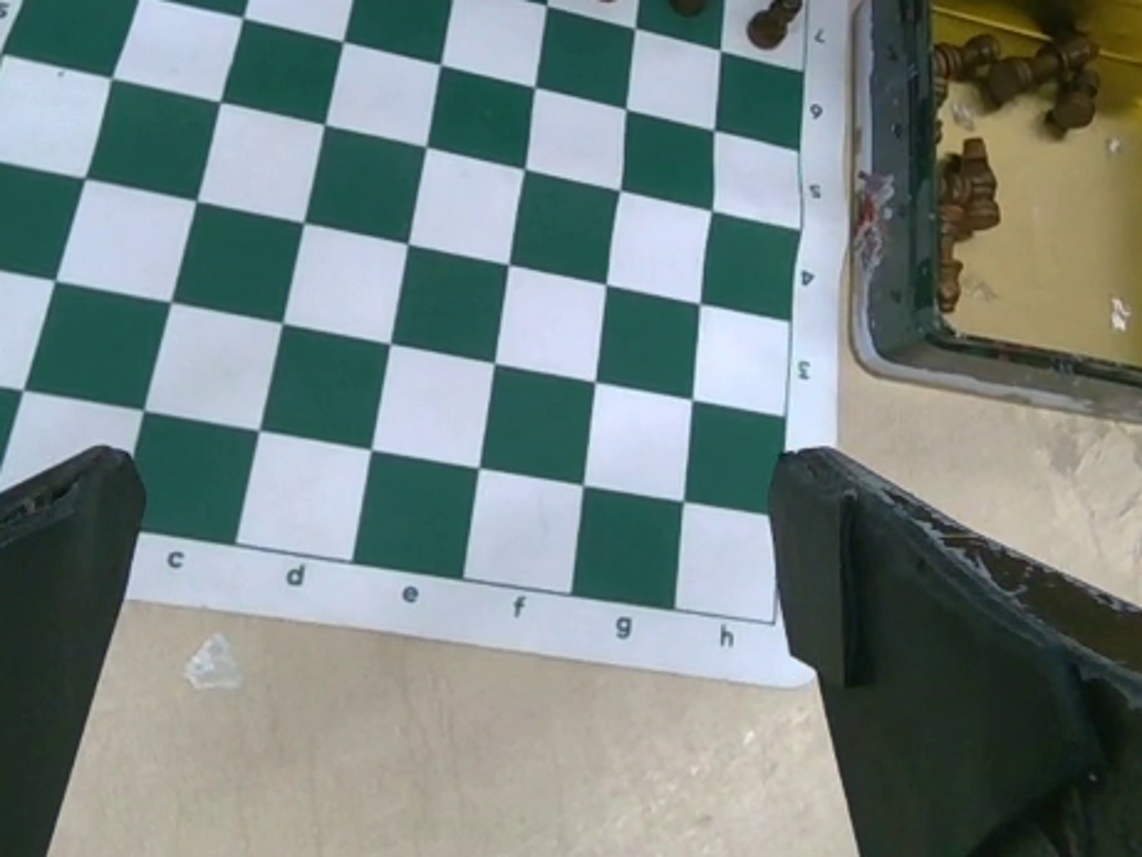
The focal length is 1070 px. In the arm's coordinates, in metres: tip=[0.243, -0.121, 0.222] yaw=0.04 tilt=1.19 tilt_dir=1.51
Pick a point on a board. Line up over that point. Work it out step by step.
Board: pixel (365, 234)
Where the gripper would land: (346, 589)
Error right in the image ≈ 0.000 m
Error up in the image ≈ 0.120 m
Image right, in the arm's axes = (cos(yaw), sin(yaw)) = (cos(0.04), sin(0.04)) = (0.999, 0.040)
Image up, in the arm's axes = (-sin(yaw), cos(yaw)) = (-0.040, 0.999)
Move = error right × image right + error up × image up = 0.000 × (0.999, 0.040) + 0.120 × (-0.040, 0.999) = (-0.005, 0.120) m
Target = tip + move = (0.243, -0.121) + (-0.005, 0.120) = (0.238, -0.001) m
Distance to move = √((-0.005)² + 0.120²) = 0.120 m
Lined up before the move (within 0.02 m)? 0.120 ≥ 0.02, so no
